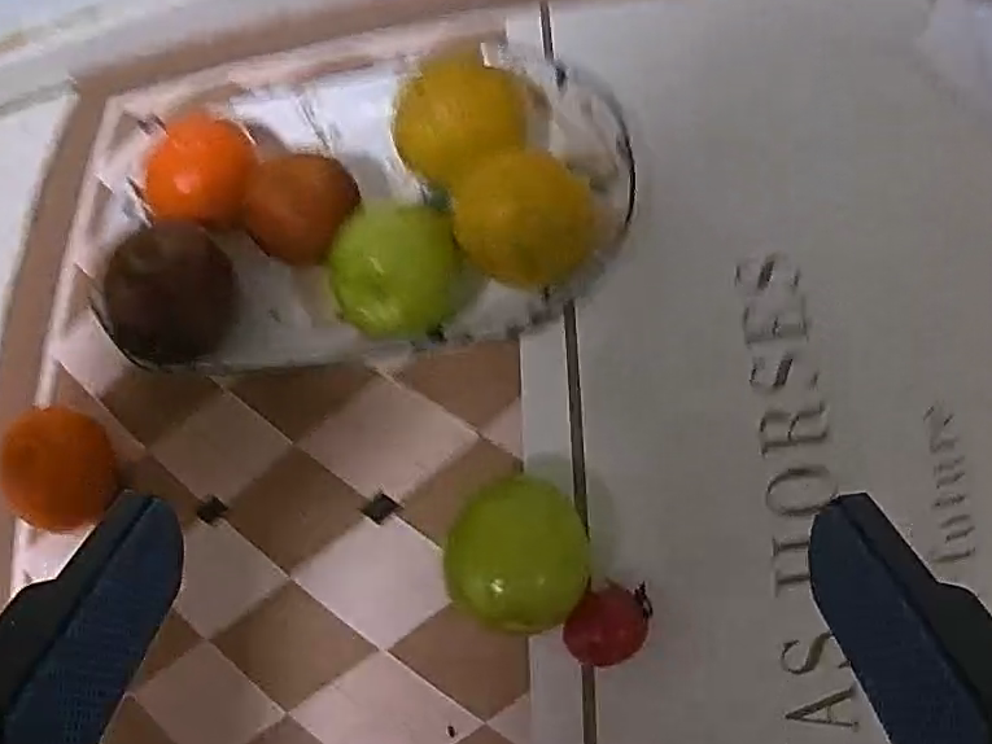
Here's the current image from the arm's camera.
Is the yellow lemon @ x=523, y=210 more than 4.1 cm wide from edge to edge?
yes
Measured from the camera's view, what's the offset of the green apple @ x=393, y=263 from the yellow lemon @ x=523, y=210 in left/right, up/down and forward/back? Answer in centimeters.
5.0 cm to the left / 2.0 cm down / 0.3 cm forward
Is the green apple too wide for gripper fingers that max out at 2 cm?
yes
